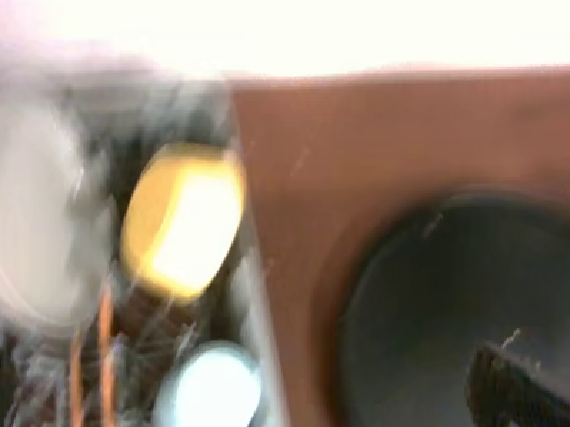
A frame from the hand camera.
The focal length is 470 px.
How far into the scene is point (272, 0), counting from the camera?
443 millimetres

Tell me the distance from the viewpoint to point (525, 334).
482 millimetres

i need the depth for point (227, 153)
391 millimetres

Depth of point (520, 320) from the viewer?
487 millimetres

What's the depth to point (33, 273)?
322 millimetres

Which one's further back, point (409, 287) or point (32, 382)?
point (409, 287)

